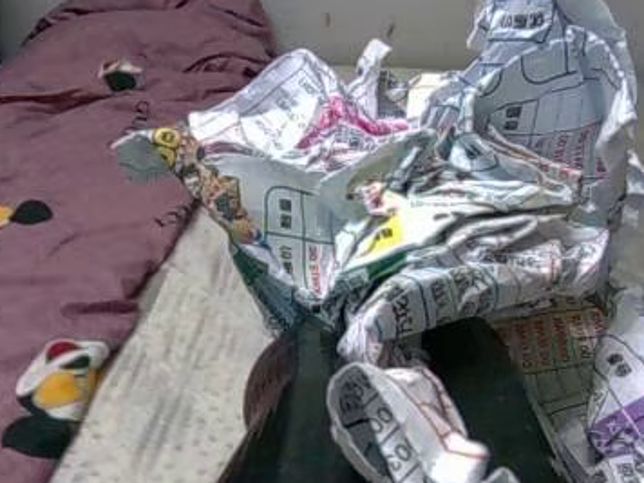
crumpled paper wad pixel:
column 438, row 212
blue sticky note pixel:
not visible
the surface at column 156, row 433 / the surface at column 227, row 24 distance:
0.886 m
